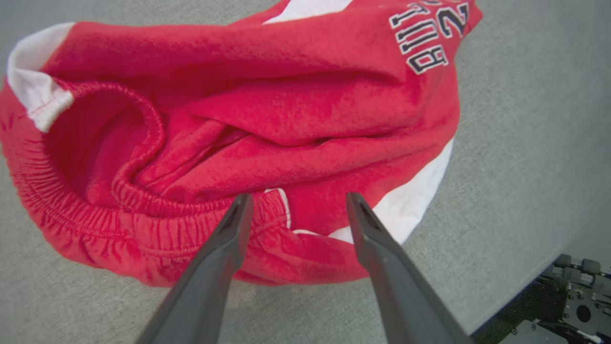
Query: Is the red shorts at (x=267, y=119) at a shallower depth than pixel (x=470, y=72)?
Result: Yes
